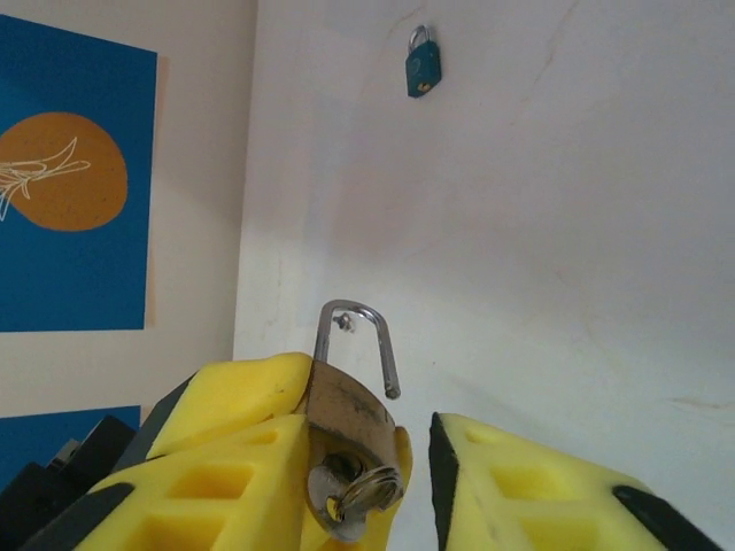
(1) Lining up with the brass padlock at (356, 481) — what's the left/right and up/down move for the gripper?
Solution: Left 3 millimeters, down 11 millimeters
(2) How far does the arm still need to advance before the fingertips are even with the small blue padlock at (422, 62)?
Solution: 232 millimeters
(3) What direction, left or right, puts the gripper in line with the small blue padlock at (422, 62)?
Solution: Right
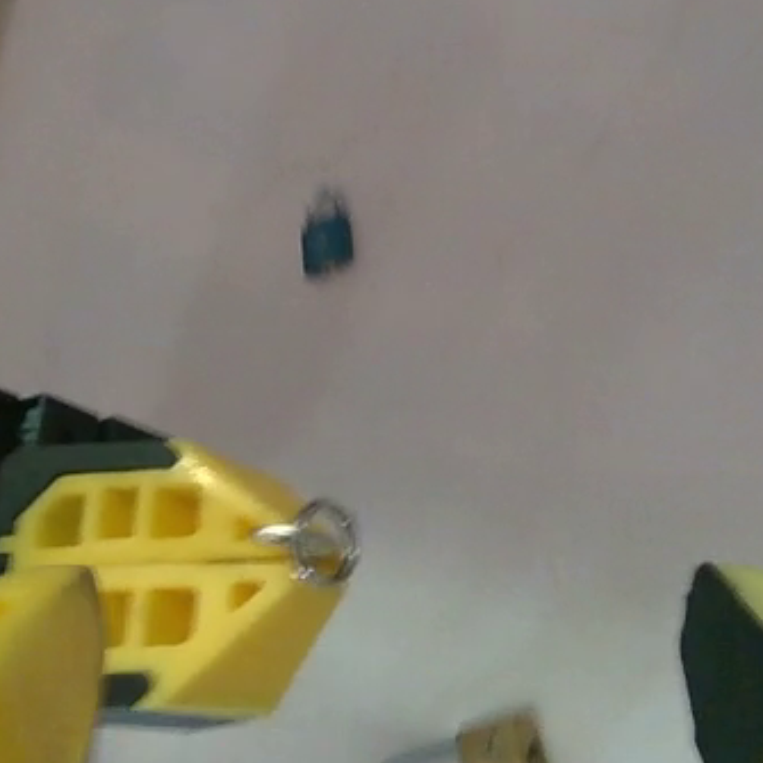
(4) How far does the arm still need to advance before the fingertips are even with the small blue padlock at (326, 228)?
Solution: 306 millimeters
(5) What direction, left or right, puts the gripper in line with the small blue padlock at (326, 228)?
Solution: Left
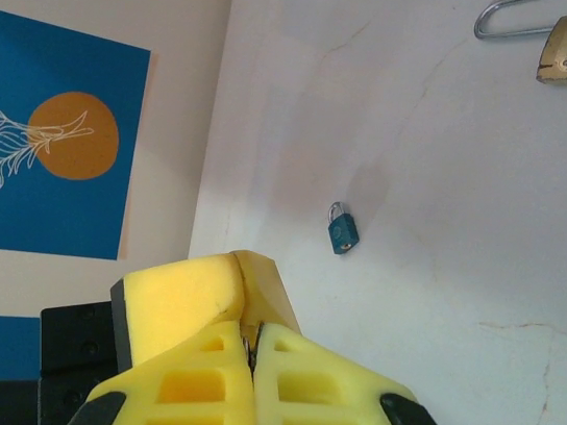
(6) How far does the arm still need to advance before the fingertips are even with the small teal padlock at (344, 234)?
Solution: 206 millimeters
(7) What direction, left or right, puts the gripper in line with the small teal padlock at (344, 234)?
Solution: Right
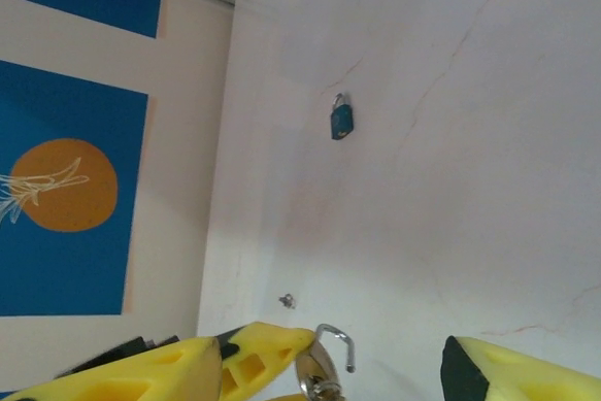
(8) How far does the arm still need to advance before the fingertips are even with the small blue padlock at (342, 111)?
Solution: 297 millimeters
